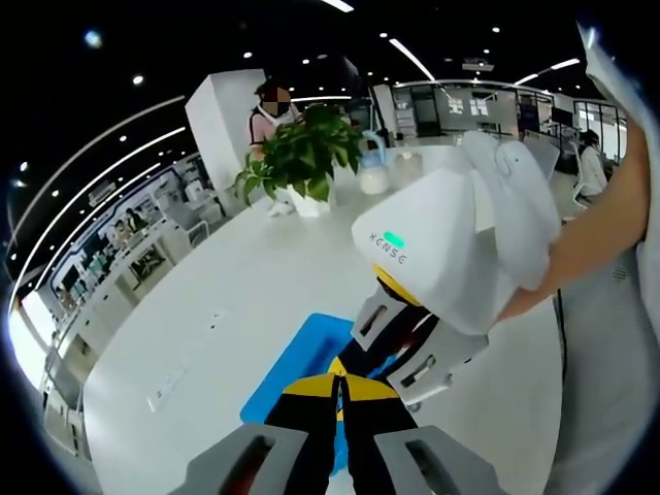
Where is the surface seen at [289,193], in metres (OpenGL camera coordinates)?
(-0.166, 0.235, -0.661)

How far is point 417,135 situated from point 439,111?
939 millimetres

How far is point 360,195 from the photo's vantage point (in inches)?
28.84

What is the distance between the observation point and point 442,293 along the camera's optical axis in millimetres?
61

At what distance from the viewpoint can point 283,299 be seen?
408 millimetres

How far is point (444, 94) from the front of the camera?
3622 millimetres

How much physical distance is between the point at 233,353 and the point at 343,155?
528 millimetres

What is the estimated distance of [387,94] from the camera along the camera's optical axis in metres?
4.087

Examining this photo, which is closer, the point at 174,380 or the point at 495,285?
the point at 495,285

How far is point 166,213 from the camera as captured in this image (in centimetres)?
183.9

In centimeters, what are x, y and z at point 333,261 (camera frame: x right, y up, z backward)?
(-1.5, 1.0, -46.5)

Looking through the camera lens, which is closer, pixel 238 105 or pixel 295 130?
pixel 295 130

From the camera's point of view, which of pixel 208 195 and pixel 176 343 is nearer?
pixel 176 343

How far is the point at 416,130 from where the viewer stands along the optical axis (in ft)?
14.747

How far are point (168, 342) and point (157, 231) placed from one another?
8.281ft

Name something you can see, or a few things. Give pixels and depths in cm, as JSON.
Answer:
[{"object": "potted plant", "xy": [304, 154], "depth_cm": 47.6}, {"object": "container", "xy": [294, 355], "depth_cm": 25.1}]

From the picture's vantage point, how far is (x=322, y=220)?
64.8 cm

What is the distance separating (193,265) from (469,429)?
884mm
